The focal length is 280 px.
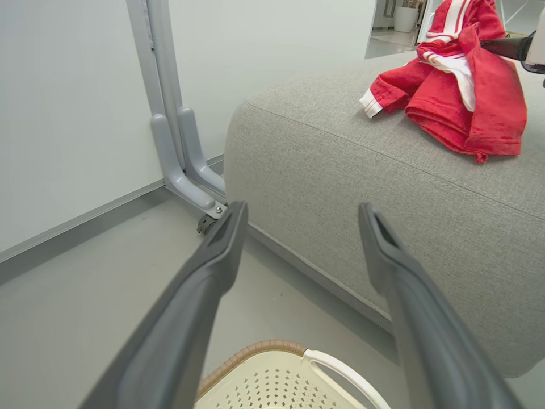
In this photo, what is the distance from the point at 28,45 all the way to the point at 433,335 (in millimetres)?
605

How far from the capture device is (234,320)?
0.504 meters

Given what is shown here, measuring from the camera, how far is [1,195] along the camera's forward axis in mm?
479

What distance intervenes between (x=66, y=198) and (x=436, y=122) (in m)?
0.647

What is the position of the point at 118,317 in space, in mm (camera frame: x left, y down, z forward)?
(265, 197, 504)

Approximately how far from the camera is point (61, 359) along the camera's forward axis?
448mm

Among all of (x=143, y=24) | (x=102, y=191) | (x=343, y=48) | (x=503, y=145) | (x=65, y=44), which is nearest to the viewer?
(x=503, y=145)

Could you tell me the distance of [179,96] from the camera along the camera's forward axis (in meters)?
0.644

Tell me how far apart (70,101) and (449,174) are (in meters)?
0.602

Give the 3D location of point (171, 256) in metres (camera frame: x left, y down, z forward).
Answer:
(0.211, 0.110, 0.613)

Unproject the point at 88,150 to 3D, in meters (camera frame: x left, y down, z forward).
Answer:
(0.352, -0.104, 0.554)

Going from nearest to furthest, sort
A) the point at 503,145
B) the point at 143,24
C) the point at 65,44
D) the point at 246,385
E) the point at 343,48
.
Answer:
the point at 503,145 → the point at 246,385 → the point at 65,44 → the point at 143,24 → the point at 343,48

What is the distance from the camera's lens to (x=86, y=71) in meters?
0.492

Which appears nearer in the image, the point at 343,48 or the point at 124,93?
the point at 124,93

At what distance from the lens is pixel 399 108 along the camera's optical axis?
353mm

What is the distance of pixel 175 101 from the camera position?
643mm

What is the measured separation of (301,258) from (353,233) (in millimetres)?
129

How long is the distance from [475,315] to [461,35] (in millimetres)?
331

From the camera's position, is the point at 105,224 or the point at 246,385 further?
the point at 105,224

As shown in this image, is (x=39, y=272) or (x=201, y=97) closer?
(x=39, y=272)

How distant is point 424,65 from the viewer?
327mm

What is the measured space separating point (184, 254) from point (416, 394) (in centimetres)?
60.0

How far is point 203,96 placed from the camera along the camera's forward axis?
0.694 meters
